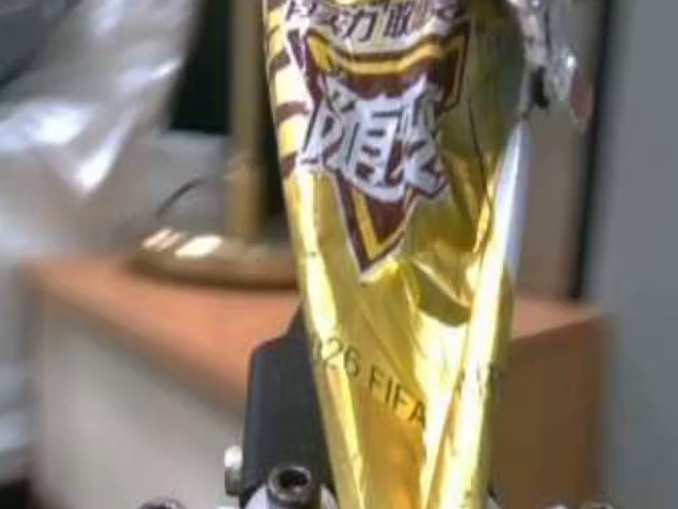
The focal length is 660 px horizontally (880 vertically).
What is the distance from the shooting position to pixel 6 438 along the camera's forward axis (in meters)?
0.54

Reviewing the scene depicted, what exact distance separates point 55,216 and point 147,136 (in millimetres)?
98

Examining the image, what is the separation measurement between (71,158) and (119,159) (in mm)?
43

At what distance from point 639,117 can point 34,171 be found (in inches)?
18.46

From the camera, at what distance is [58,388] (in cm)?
51.9

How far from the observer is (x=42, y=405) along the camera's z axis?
0.55 metres

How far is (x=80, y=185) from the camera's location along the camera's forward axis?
21.90 inches

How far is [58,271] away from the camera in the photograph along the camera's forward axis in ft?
1.70

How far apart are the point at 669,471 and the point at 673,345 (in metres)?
0.07

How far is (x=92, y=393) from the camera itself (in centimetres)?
48.1

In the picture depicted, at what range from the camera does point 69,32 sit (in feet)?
1.80

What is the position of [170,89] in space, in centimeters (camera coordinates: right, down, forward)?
(-16.0, -11.6, 62.0)

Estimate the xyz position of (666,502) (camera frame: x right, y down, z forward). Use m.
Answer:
(0.240, 0.138, 0.497)

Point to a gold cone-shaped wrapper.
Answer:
(392, 274)

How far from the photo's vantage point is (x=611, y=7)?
1.663ft
